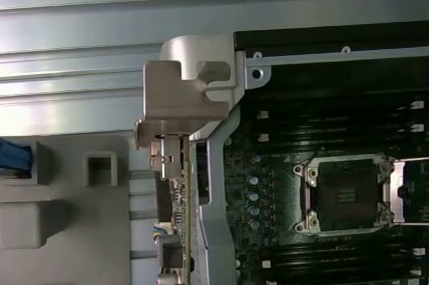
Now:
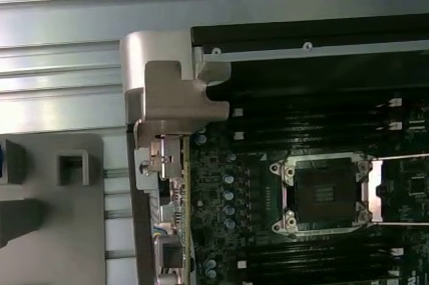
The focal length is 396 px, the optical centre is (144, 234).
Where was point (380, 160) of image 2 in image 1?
[402, 161]
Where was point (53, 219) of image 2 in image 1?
[79, 220]
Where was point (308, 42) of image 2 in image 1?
[346, 46]
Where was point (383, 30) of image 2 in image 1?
[420, 34]
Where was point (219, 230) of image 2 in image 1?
[243, 230]
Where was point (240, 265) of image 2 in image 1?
[264, 265]
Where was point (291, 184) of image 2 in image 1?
[314, 185]
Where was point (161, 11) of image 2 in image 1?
[187, 15]
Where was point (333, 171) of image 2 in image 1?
[355, 172]
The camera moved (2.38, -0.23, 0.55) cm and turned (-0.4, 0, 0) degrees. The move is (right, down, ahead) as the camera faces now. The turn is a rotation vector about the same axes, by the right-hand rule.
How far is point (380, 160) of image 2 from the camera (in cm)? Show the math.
Same point in image 1: (402, 161)
Lens distortion: small
With the camera's turn undone = (402, 161) rotated by (0.4, 0, 0) degrees = (402, 158)
Shift in x = 402 − 380 = 22 px
Pixels from centre = 402 − 144 = 258 px
Depth = (focal length × move right − pixels from centre × move ahead) / shift = (396 × 2.38 − 258 × 0.55) / 22 = (942.48 − 141.9) / 22 = 800.58 / 22 = 36.4 cm
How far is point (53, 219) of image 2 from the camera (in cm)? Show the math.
Same point in image 1: (79, 220)
Lens distortion: small
With the camera's turn undone = (79, 220) rotated by (0.4, 0, 0) degrees = (79, 217)
Shift in x = 79 − 53 = 26 px
Pixels from centre = 79 − 144 = -65 px
Depth = (focal length × move right − pixels from centre × move ahead) / shift = (396 × 2.38 − (-65) × 0.55) / 26 = (942.48 − (-35.75)) / 26 = 978.23 / 26 = 37.6 cm
